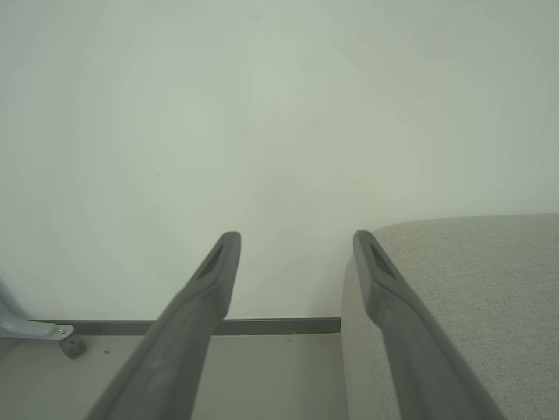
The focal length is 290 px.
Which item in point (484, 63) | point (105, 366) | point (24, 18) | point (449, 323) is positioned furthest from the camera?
point (105, 366)

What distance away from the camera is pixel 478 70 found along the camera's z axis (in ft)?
1.374

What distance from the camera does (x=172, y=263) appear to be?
0.667 meters

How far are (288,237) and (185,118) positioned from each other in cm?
28.9

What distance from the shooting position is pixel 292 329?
70.5 cm

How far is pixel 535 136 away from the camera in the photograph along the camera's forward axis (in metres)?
0.439

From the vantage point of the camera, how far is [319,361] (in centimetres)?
62.9

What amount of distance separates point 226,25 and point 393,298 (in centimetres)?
49.7

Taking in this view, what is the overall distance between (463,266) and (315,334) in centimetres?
47.4

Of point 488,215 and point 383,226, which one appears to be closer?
point 488,215

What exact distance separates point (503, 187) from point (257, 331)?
0.630 metres

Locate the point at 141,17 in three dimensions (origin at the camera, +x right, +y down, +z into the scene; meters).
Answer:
(-0.209, -0.293, 0.469)

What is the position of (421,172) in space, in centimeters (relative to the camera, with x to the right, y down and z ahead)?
(25.3, -6.8, 49.6)

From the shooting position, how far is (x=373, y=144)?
0.491 meters

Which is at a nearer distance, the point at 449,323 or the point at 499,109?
the point at 449,323

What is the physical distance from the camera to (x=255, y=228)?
1.960ft

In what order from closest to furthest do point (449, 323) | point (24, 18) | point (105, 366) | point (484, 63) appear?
point (449, 323) < point (484, 63) < point (24, 18) < point (105, 366)

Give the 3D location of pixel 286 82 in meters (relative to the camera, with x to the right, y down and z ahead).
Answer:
(0.013, -0.203, 0.474)

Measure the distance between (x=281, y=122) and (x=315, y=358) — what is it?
52.0cm

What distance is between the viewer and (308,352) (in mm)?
658

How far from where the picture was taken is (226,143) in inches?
20.94

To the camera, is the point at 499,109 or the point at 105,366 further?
the point at 105,366

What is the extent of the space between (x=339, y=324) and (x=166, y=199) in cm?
48.6
